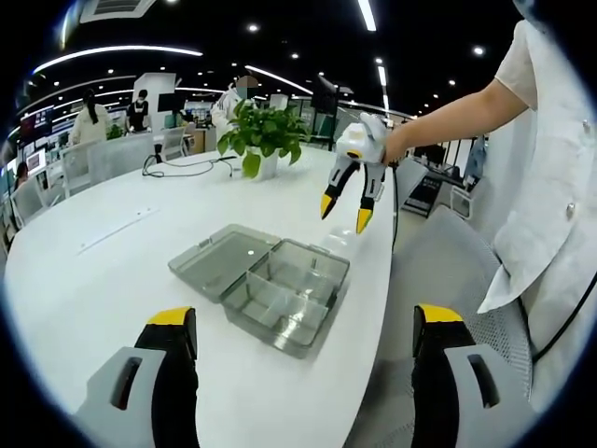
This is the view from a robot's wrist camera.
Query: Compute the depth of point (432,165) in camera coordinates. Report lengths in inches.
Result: 105.0
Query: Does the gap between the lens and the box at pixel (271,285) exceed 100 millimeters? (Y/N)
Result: Y
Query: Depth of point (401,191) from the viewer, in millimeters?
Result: 1135
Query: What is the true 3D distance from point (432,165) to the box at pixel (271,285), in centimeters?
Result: 344.4
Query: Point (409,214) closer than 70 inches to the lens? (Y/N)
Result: N
